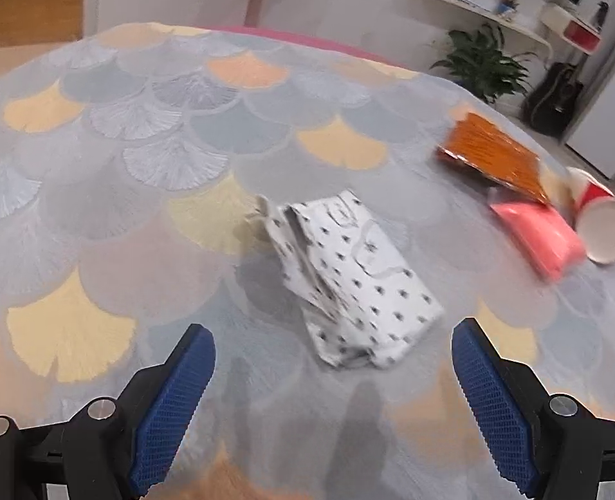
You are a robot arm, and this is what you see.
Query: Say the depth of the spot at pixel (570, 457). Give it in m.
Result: about 0.054 meters
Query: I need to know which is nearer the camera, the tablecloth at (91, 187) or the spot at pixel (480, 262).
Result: the tablecloth at (91, 187)
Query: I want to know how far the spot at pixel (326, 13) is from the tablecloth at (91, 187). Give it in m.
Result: about 1.696 meters
